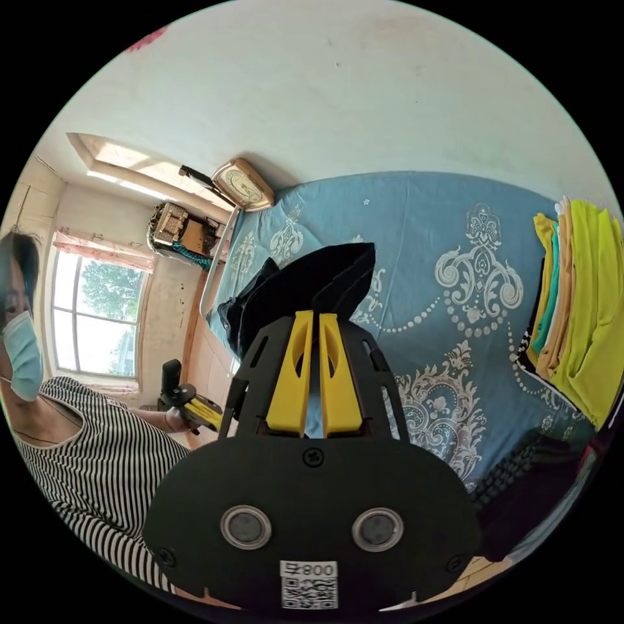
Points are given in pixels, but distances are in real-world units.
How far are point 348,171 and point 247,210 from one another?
0.963 m

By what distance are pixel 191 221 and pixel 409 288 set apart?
3398 millimetres

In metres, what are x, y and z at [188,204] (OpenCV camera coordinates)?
(-1.818, -1.621, 1.968)

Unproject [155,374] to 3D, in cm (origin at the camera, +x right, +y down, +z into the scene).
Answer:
(-407.5, 146.2, 345.6)

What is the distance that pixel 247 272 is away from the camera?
120.9cm

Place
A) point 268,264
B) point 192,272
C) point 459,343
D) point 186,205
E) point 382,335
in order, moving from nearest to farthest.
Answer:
point 459,343 < point 382,335 < point 268,264 < point 186,205 < point 192,272

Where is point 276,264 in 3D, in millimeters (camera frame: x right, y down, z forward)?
(-220, -304, 1017)

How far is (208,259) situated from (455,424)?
362.8 cm

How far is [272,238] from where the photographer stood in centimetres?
108.8

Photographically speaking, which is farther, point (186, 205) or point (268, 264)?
point (186, 205)

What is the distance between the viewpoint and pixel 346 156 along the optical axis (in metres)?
0.648

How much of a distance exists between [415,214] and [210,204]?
9.074ft

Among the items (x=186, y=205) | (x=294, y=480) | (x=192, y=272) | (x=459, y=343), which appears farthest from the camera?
(x=192, y=272)

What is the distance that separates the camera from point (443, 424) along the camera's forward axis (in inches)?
16.52

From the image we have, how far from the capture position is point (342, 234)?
752 mm

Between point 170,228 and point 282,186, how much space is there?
7.501 feet

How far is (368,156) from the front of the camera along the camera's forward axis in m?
0.595

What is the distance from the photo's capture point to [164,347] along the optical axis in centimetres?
349.6

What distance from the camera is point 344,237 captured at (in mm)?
747

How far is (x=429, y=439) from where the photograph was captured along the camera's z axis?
0.434 m

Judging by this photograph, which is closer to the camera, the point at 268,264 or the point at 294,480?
the point at 294,480

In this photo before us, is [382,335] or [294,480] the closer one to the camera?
[294,480]

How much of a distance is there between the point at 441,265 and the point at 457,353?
0.282m
